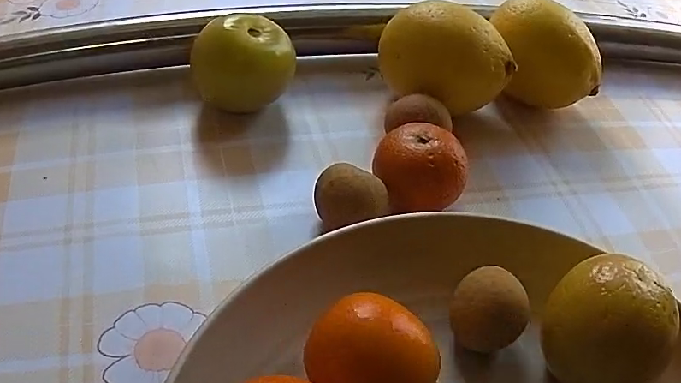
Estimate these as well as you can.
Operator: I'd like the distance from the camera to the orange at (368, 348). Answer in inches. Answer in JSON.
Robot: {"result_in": 6.3}
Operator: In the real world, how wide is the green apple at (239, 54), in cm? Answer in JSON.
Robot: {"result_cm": 4.7}
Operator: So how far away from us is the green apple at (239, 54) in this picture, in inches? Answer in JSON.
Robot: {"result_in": 10.3}
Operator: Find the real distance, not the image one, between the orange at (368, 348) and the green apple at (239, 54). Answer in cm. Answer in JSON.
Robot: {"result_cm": 15.9}
